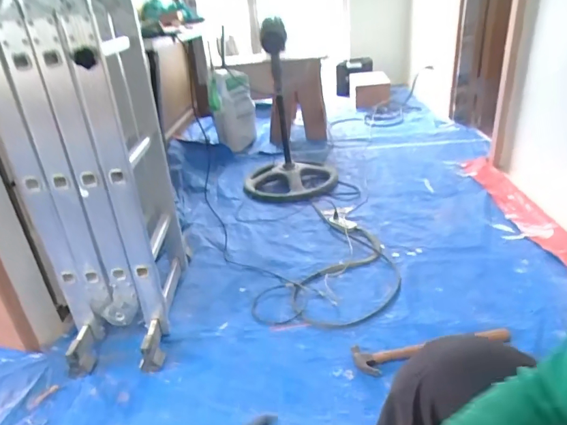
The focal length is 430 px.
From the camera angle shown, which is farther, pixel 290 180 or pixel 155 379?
pixel 290 180

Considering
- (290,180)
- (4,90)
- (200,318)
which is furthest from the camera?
(290,180)

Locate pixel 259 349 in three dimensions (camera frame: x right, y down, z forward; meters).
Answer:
(-0.068, 0.387, 1.199)

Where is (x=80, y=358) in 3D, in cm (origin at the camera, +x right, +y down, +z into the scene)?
(-55.1, 39.6, 115.4)

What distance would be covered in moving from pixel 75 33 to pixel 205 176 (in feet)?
4.632

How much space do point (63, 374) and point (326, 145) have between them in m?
1.988

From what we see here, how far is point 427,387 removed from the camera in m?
0.455

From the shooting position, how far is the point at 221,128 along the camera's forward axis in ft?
8.827

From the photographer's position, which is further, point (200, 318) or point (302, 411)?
point (200, 318)

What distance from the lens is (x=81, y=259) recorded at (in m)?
1.126

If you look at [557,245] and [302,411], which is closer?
[302,411]

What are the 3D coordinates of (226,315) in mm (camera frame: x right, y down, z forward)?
(-186, 335, 1390)

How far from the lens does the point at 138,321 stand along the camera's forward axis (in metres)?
1.291

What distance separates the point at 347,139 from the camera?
109.49 inches

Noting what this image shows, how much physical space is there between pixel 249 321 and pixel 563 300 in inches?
37.26

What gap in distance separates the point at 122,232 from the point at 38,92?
0.379m

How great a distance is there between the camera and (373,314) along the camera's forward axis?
1.301m

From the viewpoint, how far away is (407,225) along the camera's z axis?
178.2cm

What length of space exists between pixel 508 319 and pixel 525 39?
1.497m

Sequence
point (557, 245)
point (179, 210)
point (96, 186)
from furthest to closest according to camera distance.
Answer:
point (179, 210) → point (557, 245) → point (96, 186)

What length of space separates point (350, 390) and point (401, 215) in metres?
0.951

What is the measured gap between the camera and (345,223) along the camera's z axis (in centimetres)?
181.0

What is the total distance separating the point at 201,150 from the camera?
8.275ft
